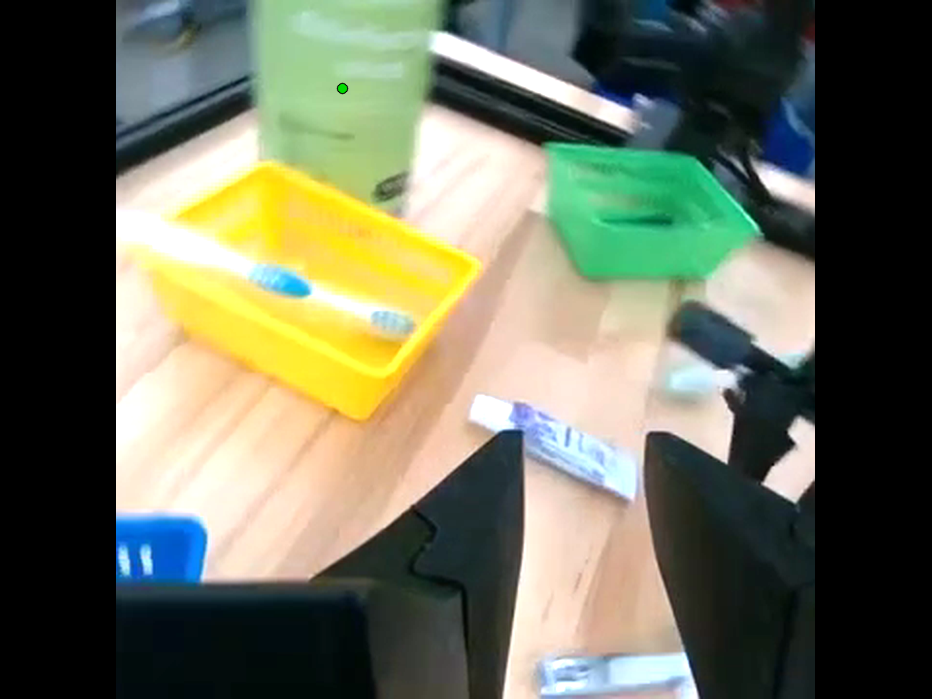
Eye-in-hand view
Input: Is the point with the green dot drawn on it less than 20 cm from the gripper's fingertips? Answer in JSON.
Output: {"value": false}
